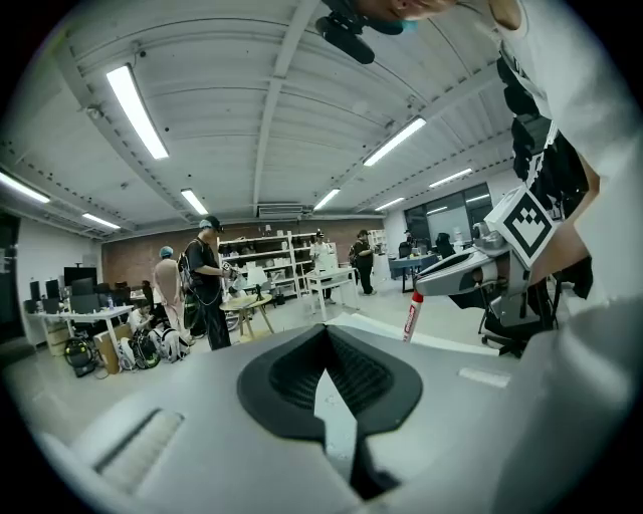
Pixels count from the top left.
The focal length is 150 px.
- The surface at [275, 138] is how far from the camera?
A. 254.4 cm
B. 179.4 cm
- B
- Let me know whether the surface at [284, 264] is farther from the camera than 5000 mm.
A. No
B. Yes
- A
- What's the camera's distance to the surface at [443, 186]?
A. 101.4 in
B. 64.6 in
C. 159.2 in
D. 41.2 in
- C
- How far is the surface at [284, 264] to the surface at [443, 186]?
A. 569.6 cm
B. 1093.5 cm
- A
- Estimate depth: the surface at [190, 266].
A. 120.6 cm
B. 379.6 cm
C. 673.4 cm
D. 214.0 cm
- A
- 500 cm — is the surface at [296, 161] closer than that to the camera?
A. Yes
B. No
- A
